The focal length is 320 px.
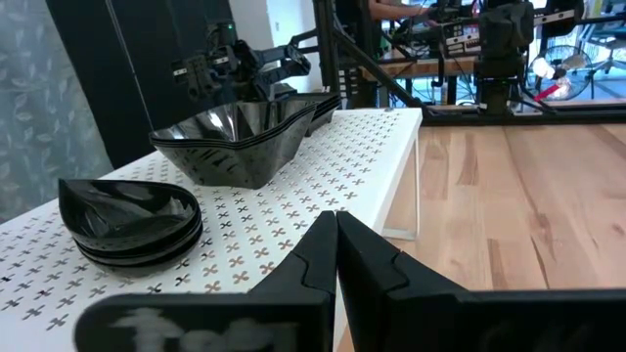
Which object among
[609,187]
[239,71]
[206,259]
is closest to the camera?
[206,259]

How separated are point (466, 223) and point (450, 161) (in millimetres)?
187

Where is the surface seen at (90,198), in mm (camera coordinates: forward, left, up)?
(157, 110, -12)

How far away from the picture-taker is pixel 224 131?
25.7cm

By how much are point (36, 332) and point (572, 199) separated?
515 millimetres

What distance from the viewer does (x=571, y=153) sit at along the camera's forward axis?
514 mm

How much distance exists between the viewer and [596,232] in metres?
0.341

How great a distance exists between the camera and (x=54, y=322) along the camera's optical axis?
0.117 metres

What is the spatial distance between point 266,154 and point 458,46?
1.584 feet

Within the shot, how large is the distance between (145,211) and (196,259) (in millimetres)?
35

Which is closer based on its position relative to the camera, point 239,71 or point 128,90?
point 239,71

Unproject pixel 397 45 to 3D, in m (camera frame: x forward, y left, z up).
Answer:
(1.769, -0.477, 0.712)

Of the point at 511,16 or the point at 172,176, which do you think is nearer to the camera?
the point at 172,176

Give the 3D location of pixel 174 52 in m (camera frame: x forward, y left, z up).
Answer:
(2.631, 1.144, 1.005)

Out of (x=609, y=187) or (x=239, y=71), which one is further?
(x=239, y=71)

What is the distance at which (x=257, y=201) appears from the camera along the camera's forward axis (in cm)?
18.4

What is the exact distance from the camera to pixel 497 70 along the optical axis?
0.631m

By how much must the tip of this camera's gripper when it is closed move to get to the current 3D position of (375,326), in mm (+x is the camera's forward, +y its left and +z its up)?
(-44, -2, -13)

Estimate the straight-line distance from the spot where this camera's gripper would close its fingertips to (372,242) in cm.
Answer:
3.0

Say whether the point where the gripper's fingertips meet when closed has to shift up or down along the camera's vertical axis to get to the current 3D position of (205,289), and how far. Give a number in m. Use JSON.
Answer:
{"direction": "down", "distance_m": 0.027}

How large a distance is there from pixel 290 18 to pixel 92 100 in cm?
234.6

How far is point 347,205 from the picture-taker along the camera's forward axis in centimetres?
16.6

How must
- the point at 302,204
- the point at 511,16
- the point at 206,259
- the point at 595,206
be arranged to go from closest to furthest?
the point at 206,259 < the point at 302,204 < the point at 595,206 < the point at 511,16

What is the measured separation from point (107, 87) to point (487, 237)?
2457 mm

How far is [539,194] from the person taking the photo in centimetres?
42.2

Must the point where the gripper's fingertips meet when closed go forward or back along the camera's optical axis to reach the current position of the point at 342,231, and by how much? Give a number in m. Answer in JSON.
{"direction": "back", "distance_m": 0.021}

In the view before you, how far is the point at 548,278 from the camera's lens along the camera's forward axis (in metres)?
0.293
